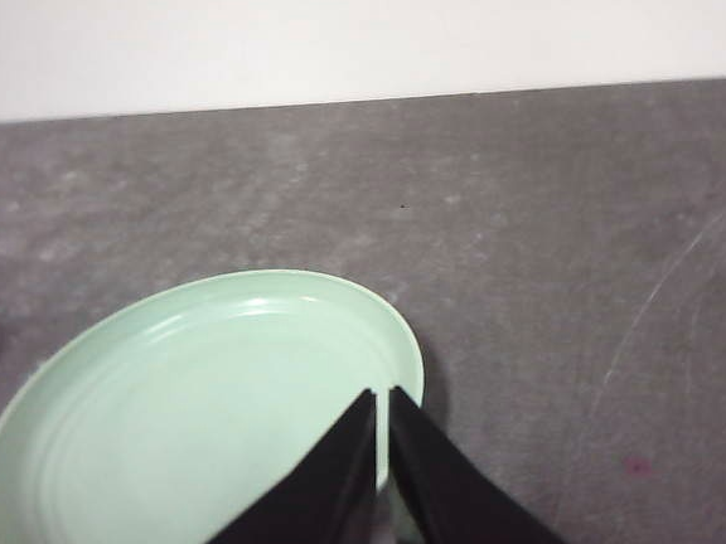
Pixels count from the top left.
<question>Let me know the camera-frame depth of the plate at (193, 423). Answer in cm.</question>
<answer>~28.6 centimeters</answer>
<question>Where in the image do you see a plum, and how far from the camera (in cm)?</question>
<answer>not found</answer>
